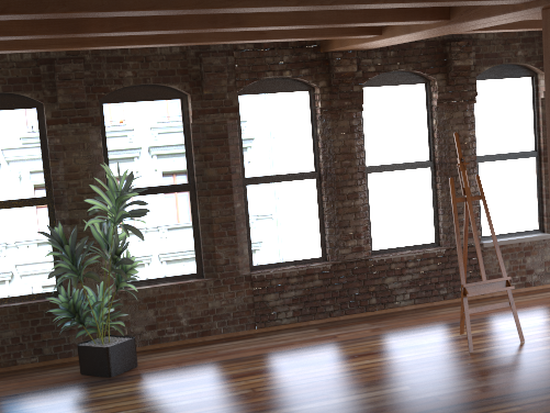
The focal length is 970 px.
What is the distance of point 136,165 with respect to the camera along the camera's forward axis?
35.3 feet

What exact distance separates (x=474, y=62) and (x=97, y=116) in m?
4.43

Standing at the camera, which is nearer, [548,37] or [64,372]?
[548,37]

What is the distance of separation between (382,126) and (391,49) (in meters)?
0.91

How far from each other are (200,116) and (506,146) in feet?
12.8

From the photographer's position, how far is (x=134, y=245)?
35.4ft

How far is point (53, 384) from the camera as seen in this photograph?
9665mm

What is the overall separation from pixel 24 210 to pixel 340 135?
3517 mm

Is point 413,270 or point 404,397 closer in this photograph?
point 404,397

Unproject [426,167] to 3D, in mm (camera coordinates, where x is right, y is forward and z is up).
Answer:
(1829, 11645, 473)

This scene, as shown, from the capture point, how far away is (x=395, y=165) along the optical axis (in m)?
11.5

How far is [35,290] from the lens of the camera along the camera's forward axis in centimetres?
1054

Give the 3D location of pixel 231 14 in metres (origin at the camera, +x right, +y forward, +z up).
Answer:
(-0.32, 7.28, 1.41)

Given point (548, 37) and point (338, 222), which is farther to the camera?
point (338, 222)

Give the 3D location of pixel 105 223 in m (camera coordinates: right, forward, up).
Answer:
(-1.74, 10.36, -0.18)

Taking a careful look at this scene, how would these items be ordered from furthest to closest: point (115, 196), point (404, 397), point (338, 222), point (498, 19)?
point (338, 222) → point (115, 196) → point (404, 397) → point (498, 19)

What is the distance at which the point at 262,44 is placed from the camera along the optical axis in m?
10.8

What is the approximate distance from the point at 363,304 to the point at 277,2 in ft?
20.0

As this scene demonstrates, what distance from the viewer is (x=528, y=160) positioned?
12031mm

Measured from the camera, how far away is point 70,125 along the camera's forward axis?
10352 millimetres

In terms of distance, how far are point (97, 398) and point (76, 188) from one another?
240 cm

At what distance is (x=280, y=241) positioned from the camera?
11.2m

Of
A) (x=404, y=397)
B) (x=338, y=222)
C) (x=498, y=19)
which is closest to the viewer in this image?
(x=498, y=19)
